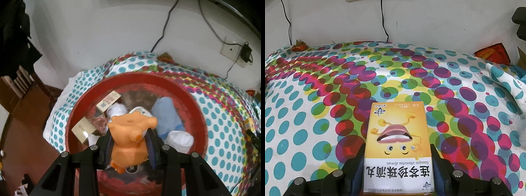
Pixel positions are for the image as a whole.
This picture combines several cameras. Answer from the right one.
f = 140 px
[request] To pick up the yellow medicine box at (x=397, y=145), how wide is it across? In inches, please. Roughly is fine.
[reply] Approx. 2 inches
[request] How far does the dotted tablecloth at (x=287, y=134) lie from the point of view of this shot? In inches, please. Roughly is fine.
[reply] Approx. 6 inches
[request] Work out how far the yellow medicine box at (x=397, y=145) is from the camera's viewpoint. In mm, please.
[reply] Approx. 104 millimetres
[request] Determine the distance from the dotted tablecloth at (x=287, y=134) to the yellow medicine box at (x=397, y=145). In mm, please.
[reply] Approx. 158 millimetres
